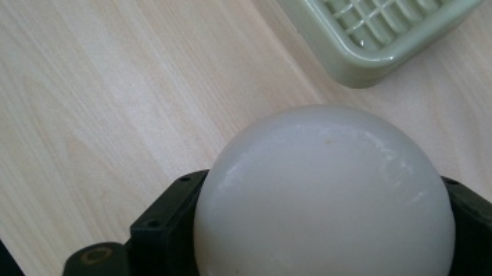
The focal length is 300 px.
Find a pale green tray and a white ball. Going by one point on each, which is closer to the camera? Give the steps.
Pale green tray: at (365, 35), depth ≈ 14.9 cm
White ball: at (326, 229), depth ≈ 6.9 cm
Compare the depths: 6.9 < 14.9
Closer to the camera: white ball
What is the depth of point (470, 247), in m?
0.072
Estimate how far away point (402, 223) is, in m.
0.069
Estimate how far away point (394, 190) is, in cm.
6.9
